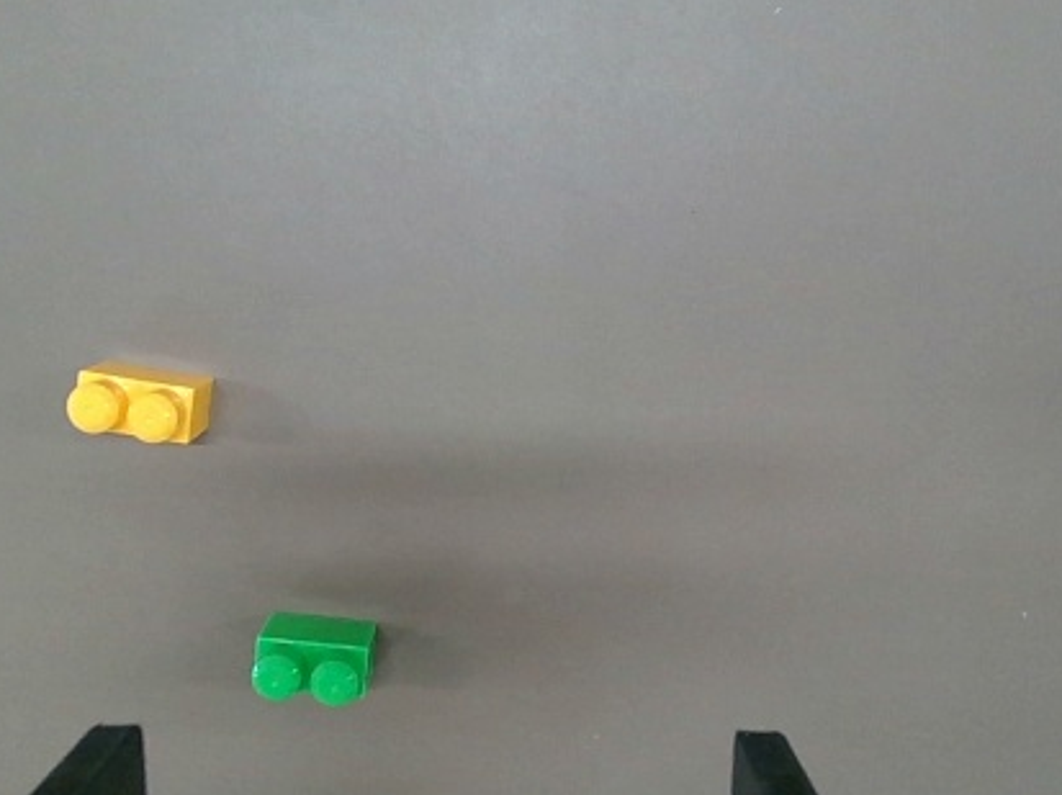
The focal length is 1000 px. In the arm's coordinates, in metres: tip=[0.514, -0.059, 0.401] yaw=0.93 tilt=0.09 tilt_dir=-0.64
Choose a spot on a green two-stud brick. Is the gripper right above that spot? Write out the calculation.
Green two-stud brick: pixel (312, 654)
Going straight down, the gripper lands at: (488, 356)
Gap right in the picture ~ -0.099 m
Gap up in the picture ~ -0.156 m
Picture right, in the arm's axes = (cos(yaw), sin(yaw)) = (cos(0.93), sin(0.93)) = (0.598, 0.802)
Picture up, in the arm's axes = (-sin(yaw), cos(yaw)) = (-0.802, 0.598)
Move = gap right * picture right + gap up * picture up = -0.099 * (0.598, 0.802) + (-0.156) * (-0.802, 0.598) = (0.066, -0.173) m
Goal = tip + move = (0.514, -0.059) + (0.066, -0.173) = (0.580, -0.232) m
Distance to move = sqrt(0.066**2 + (-0.173)**2) = 0.185 m
Lined up (within 0.02 m)? 0.185 >= 0.02, so no
